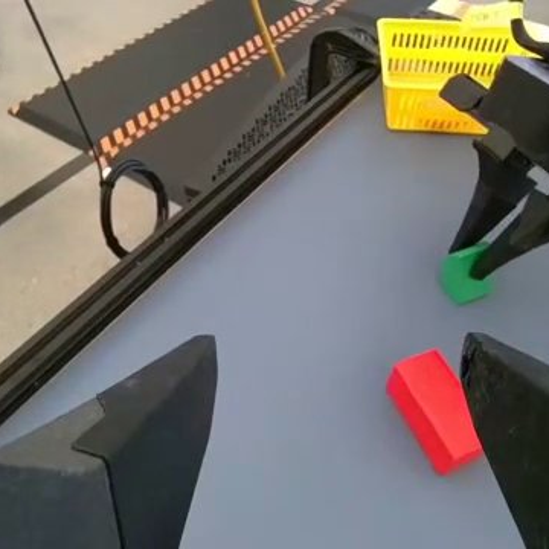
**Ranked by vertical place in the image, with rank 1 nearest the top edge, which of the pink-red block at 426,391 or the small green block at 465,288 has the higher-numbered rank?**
The pink-red block.

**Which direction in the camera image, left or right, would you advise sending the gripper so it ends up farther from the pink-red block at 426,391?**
Left.

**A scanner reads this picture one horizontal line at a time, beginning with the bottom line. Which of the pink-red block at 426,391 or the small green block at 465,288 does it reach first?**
The pink-red block.

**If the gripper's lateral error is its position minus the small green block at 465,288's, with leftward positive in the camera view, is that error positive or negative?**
Positive.

